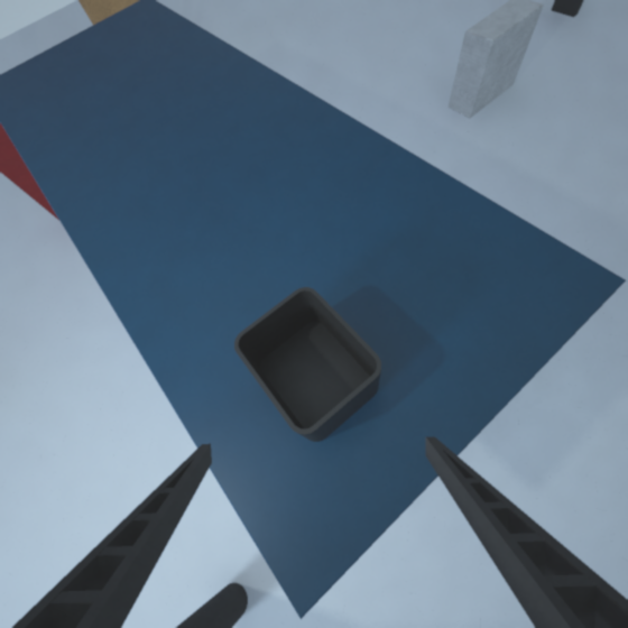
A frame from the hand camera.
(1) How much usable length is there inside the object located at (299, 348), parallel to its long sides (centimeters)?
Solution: 13 cm
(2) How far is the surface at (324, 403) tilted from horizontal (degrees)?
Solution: 0°
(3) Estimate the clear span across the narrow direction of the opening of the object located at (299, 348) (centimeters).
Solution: 10 cm
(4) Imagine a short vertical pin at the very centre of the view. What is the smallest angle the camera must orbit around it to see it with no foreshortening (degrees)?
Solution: 63°
